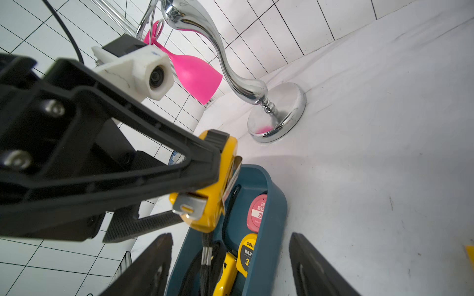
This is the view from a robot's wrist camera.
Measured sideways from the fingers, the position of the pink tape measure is 0.043 meters to the right.
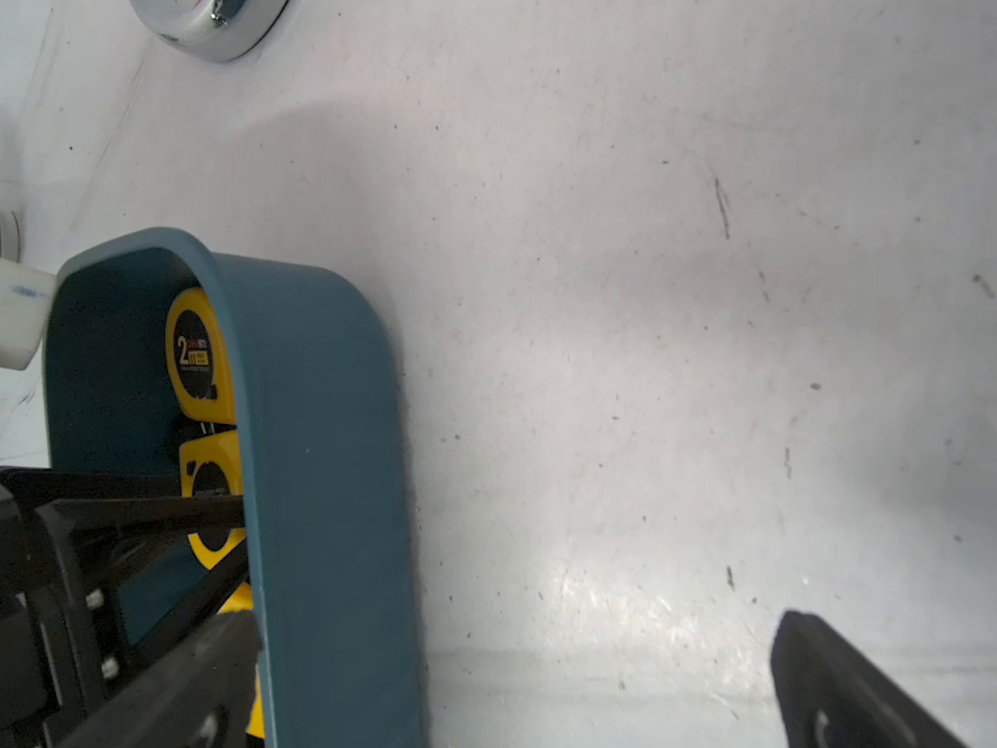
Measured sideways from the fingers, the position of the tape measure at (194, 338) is 0.139 meters to the left.
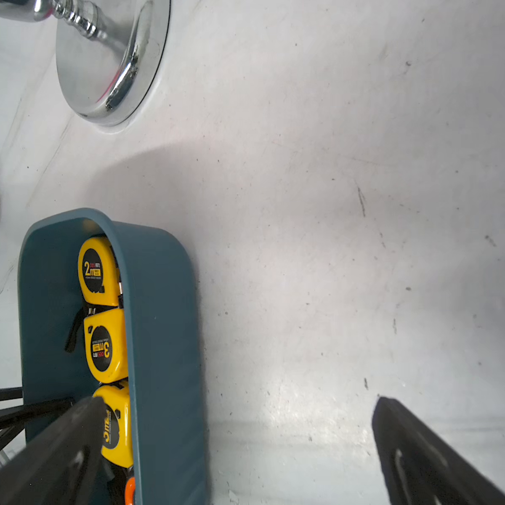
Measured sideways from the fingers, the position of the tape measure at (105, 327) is 0.099 meters to the left.
